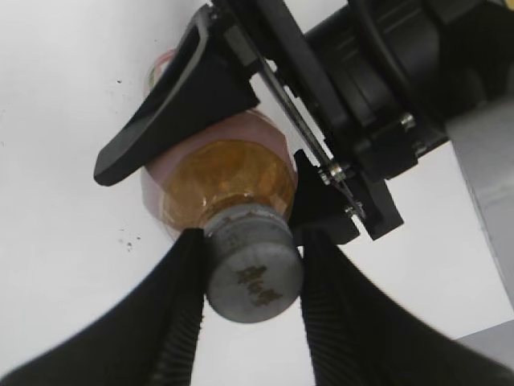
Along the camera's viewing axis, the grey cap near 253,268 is 0.11 metres out.
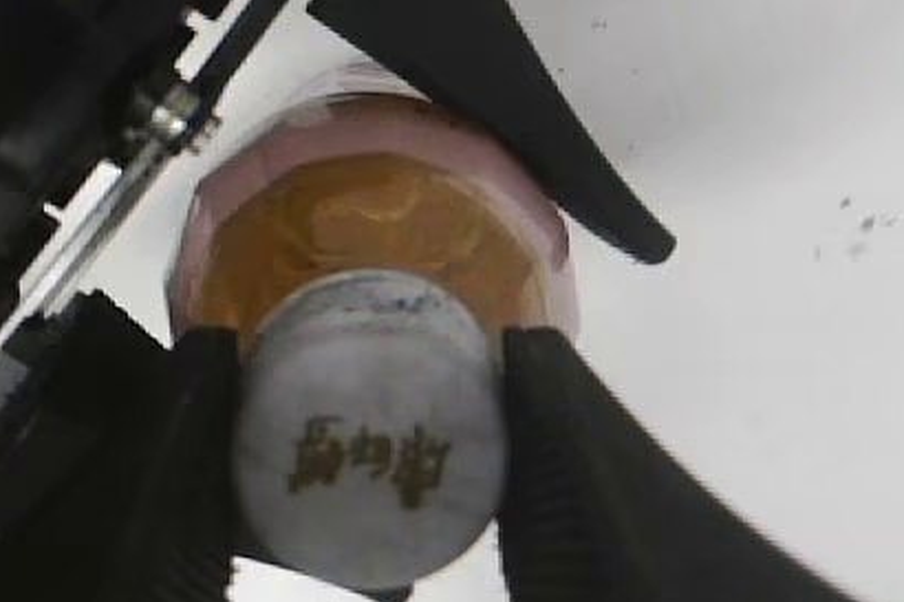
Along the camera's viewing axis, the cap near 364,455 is 0.10 metres out.
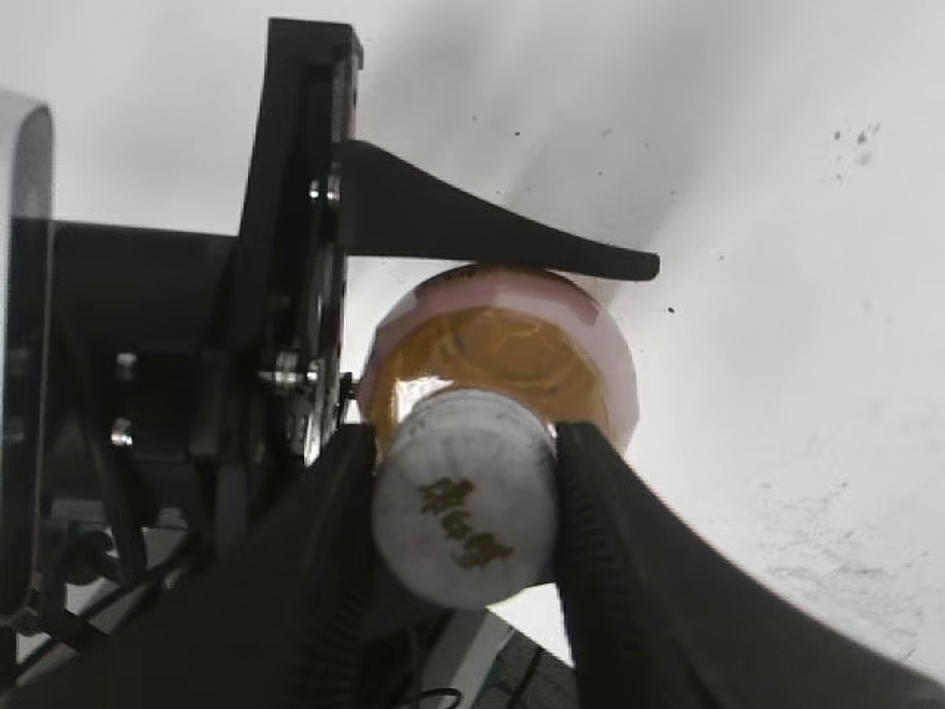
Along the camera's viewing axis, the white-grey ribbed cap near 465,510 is 0.10 metres out.
